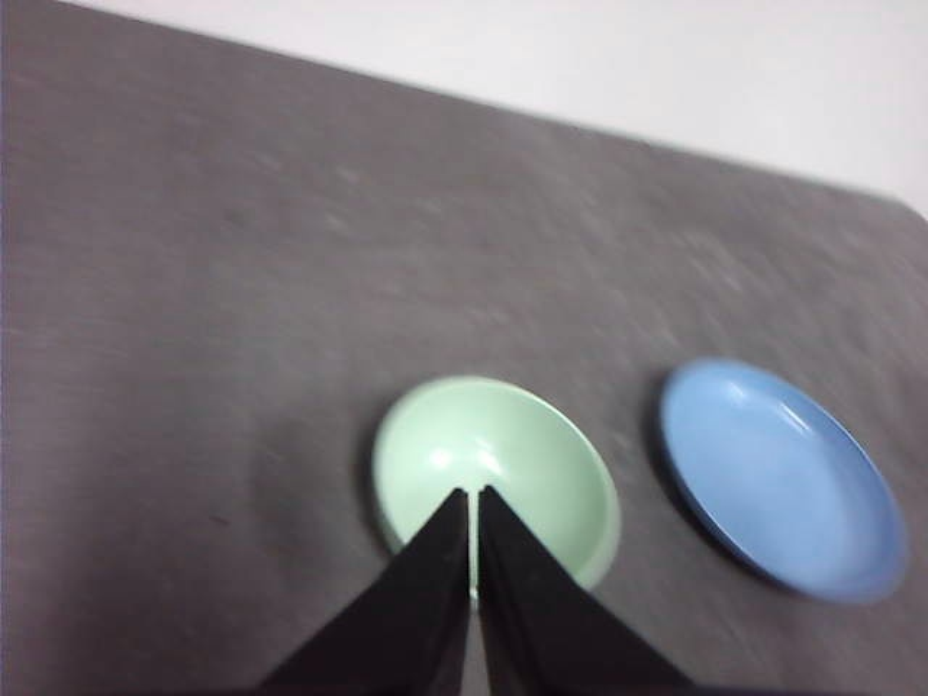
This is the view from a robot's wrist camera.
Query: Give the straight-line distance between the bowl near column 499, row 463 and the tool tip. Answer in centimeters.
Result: Close to 28.3 centimeters.
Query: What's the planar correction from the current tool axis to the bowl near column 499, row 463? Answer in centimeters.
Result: It's 1.4 centimeters right and 13.6 centimeters down in the gripper's frame.
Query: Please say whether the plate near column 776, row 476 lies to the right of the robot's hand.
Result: Yes.
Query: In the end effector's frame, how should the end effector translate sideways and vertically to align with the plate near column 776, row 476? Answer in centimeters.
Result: You'd move 22.9 centimeters right and 19.7 centimeters down.
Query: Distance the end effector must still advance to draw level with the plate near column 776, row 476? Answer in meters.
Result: The plate near column 776, row 476: 0.333 meters.
